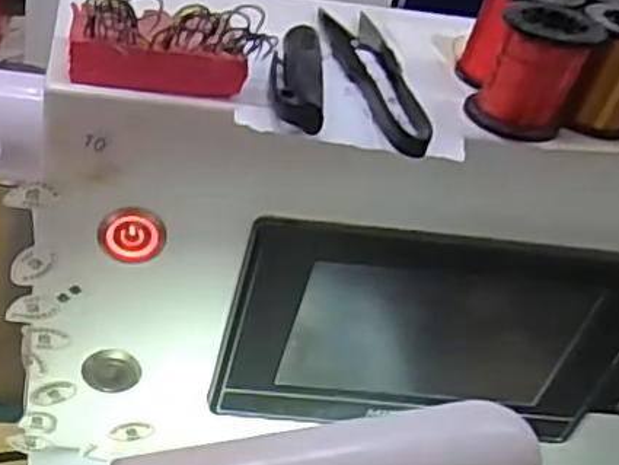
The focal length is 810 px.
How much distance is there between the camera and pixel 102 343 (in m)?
0.277

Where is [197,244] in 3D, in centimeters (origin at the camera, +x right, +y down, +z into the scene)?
(-3.7, 0.4, 26.0)

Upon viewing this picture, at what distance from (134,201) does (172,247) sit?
0.81 inches

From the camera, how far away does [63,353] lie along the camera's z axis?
274 millimetres

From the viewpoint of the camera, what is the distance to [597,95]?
26.9 cm

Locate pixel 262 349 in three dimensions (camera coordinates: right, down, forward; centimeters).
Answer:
(-1.7, 4.0, 28.0)

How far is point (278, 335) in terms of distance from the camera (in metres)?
0.278

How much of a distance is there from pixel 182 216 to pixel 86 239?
0.102 ft

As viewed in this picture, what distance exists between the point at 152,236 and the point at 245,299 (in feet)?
0.126

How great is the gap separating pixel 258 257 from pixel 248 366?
1.86 inches

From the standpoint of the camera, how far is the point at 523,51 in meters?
0.247

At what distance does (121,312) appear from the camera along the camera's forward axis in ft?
0.892

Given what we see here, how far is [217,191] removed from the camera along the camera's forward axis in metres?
0.250

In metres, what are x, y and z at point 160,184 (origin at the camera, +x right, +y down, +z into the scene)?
(-0.045, -0.015, 0.245)

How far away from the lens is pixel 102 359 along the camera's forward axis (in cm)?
28.0

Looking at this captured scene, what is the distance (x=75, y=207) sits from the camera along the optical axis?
0.241 m
